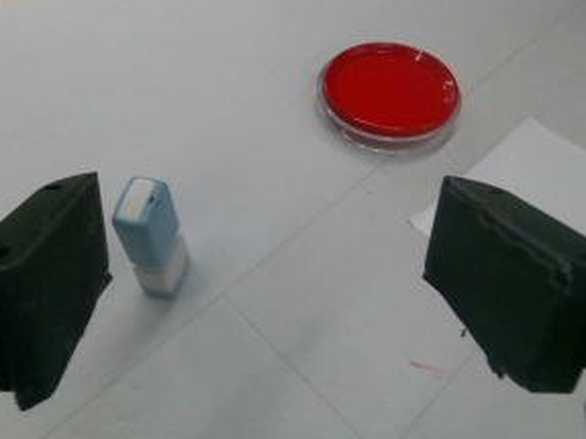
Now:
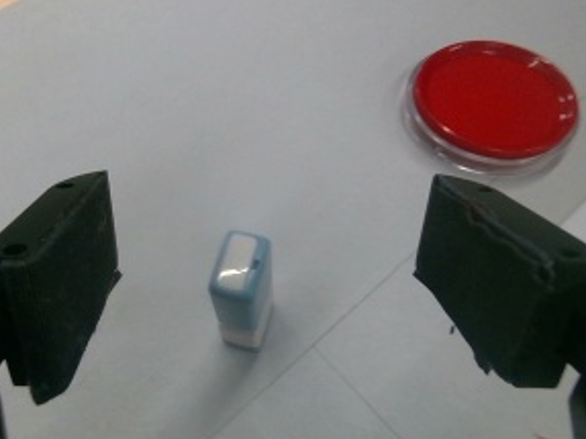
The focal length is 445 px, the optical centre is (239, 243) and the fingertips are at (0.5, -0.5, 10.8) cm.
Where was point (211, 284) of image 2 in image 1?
[113, 217]
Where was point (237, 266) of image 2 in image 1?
[136, 202]
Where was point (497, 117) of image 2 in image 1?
[391, 103]
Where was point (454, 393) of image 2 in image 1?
[343, 330]
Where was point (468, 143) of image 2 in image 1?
[370, 126]
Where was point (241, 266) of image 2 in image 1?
[140, 202]
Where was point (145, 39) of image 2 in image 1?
[95, 44]
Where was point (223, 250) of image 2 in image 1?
[126, 190]
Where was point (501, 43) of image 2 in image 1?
[392, 44]
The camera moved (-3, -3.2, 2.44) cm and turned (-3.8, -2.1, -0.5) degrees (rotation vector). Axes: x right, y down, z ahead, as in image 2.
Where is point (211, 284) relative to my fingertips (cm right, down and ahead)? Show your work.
In image 1: (113, 217)
Lens distortion: small
Corrected for the turn = (113, 217) rotated by (3.8, 2.1, 0.5) degrees = (130, 187)
Parallax in y = 187 − 284 = -97 px
Pixels from centre = 187 − 243 = -56 px
Depth = (focal length × move down − pixels from centre × move ahead) / parallax = (445 × (-3.2) − (-56) × 2.44) / (-97) = (-1424 − (-136.64)) / (-97) = -1287.36 / (-97) = 13.3 cm
Right of the camera = (x − centre x) × depth / focal length = (211 − 239) × 13.3 / 445 = -0.8 cm
Down from the camera = (y − centre y) × depth / focal length = (284 − 243) × 13.3 / 445 = 1.2 cm
From the fingertips = (right, down, depth) − fingertips = (-0.8, 1.2, 13.3) − (0.5, -0.5, 10.8) = (-1.3, 1.7, 2.5) cm
Between the fingers? no
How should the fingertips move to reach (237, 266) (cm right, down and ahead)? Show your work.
In image 1: (136, 202)
Lens distortion: small
Corrected for the turn = (136, 202) rotated by (3.8, 2.1, 0.5) degrees = (153, 172)
Parallax in y = 172 − 266 = -94 px
Pixels from centre = 172 − 243 = -71 px
Depth = (focal length × move down − pixels from centre × move ahead) / parallax = (445 × (-3.2) − (-71) × 2.44) / (-94) = (-1424 − (-173.24)) / (-94) = -1250.76 / (-94) = 13.3 cm
Right of the camera = (x − centre x) × depth / focal length = (237 − 239) × 13.3 / 445 = -0.1 cm
Down from the camera = (y − centre y) × depth / focal length = (266 − 243) × 13.3 / 445 = 0.7 cm
From the fingertips = (right, down, depth) − fingertips = (-0.1, 0.7, 13.3) − (0.5, -0.5, 10.8) = (-0.6, 1.2, 2.5) cm
Between the fingers? no
